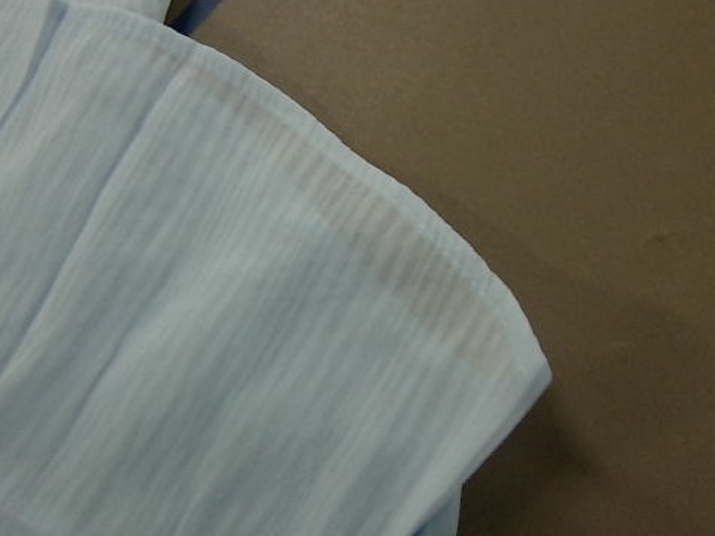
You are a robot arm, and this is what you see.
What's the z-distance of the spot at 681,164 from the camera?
185 mm.
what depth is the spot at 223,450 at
189 mm.
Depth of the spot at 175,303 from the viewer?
202 mm.
